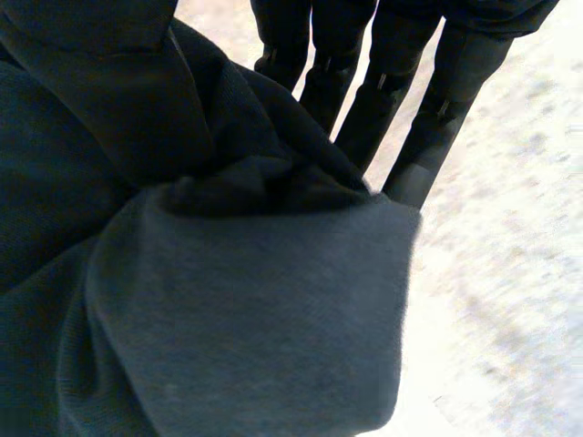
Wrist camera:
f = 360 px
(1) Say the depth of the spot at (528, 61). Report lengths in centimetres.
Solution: About 55.7 cm.
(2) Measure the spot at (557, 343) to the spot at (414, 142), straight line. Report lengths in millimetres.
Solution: I get 563 mm.
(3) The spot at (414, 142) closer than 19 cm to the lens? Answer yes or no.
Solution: yes
